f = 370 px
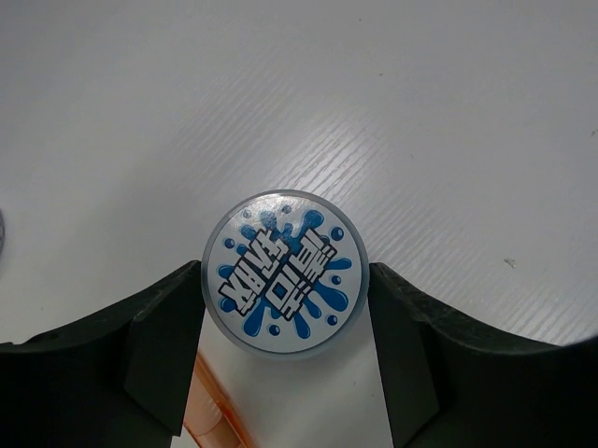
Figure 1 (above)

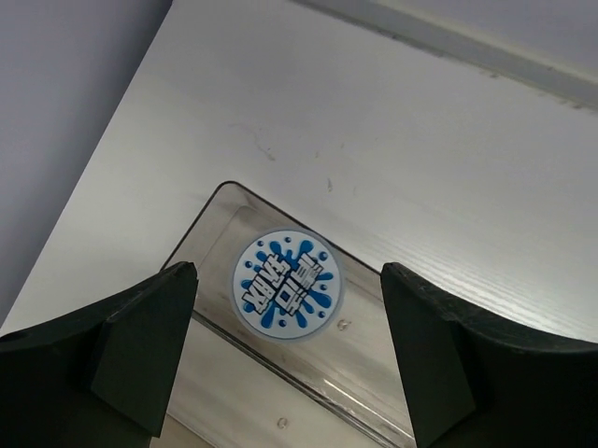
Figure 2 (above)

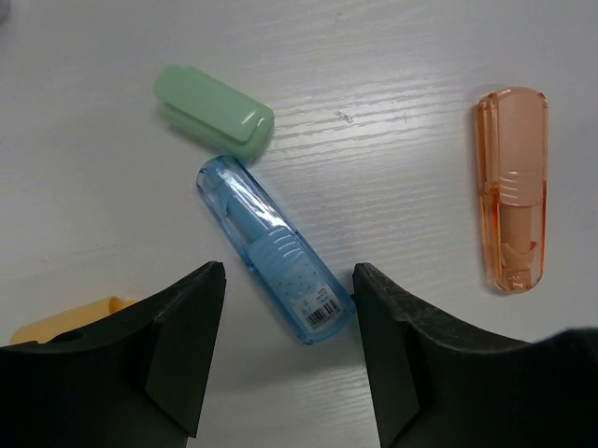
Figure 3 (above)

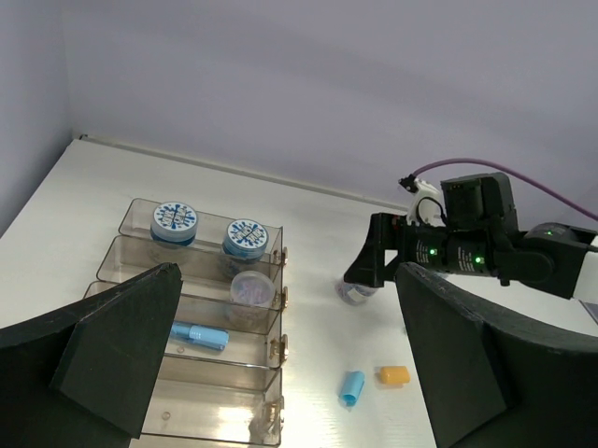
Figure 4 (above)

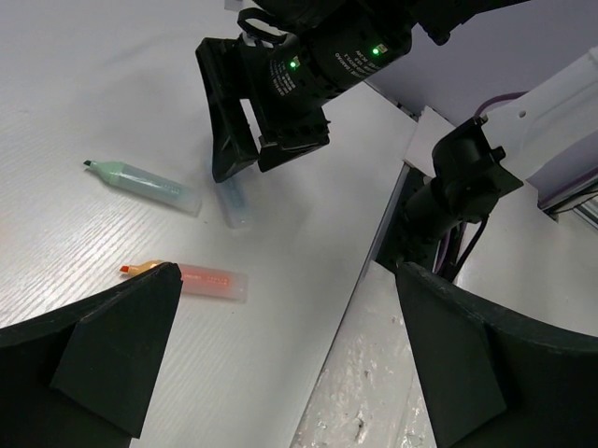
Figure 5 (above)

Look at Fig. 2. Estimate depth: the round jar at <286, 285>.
Roughly 198 millimeters

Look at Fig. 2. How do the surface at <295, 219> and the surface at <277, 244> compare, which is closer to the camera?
The surface at <277, 244>

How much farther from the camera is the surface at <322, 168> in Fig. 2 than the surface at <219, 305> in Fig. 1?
147 millimeters

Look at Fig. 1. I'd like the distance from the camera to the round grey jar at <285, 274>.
Roughly 134 millimeters

